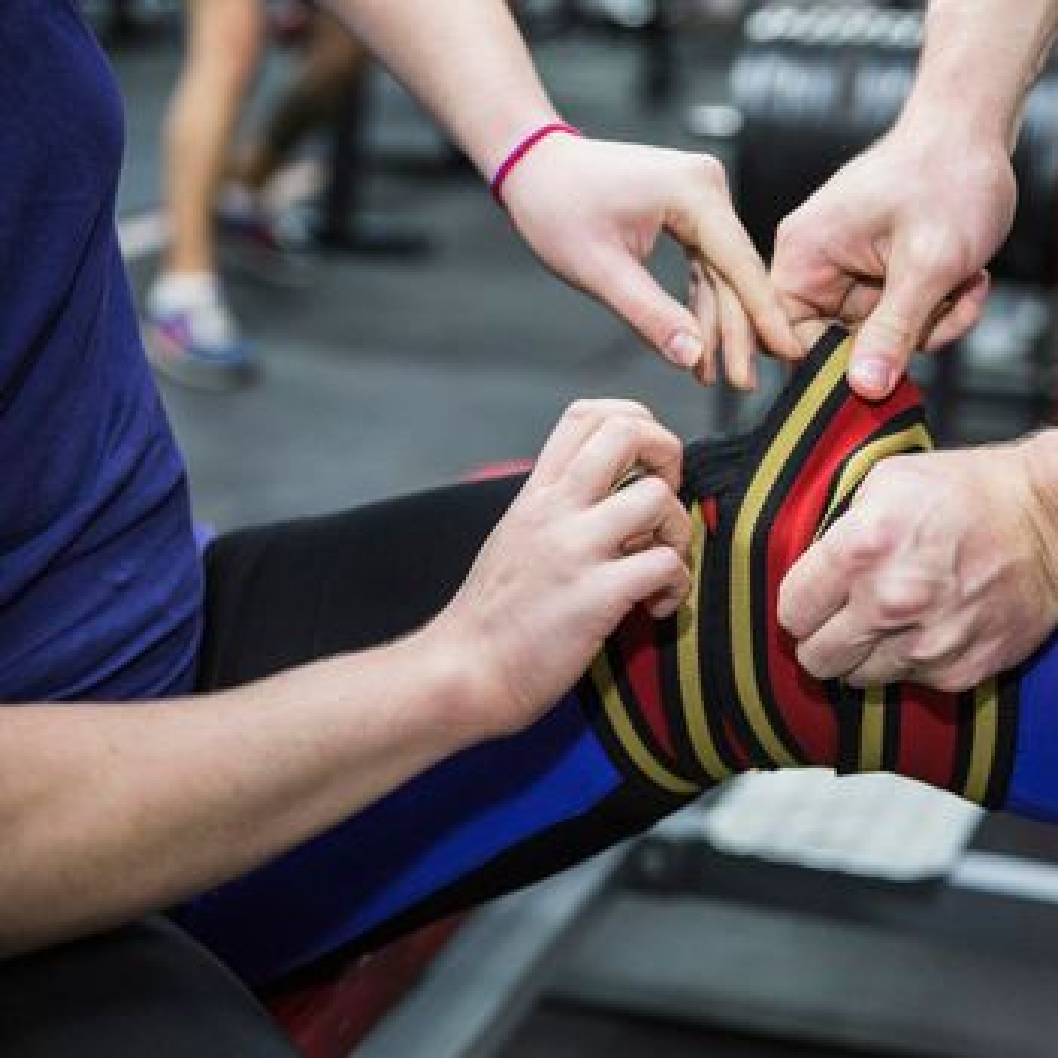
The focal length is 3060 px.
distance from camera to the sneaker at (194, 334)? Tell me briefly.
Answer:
Maybe 13.6 ft.
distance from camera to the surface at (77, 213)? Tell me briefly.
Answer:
Maybe 5.5 ft.
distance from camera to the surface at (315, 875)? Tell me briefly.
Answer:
Maybe 5.7 ft.
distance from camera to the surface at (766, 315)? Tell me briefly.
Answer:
Maybe 5.8 ft.
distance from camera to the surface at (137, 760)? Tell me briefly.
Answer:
Maybe 5.0 ft.
